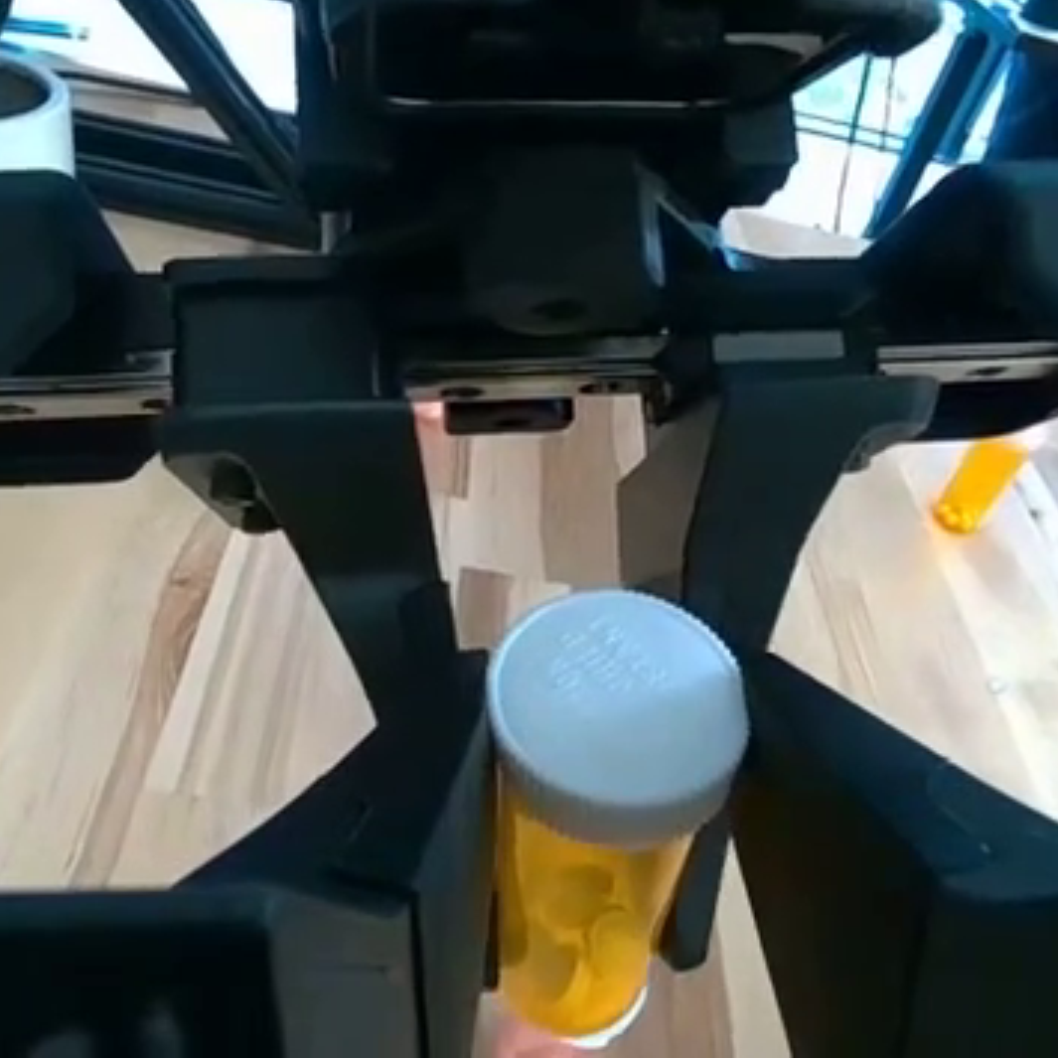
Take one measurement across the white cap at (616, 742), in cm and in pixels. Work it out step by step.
Physical span ≈ 2.7 cm
Edges: (616, 591), (616, 844)
Span in the image = 844 − 591 = 253 px
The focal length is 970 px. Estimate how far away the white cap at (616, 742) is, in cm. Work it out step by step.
Distance from the camera = focal length × physical span ÷ span in the image = 970 × 2.7 ÷ 253 = 10.4 cm
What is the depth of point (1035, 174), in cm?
11.2
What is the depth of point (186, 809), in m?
0.279
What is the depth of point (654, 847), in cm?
9.6
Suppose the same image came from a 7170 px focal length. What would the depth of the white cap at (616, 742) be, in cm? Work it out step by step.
Distance from the camera = focal length × physical span ÷ span in the image = 7170 × 2.7 ÷ 253 = 76.5 cm
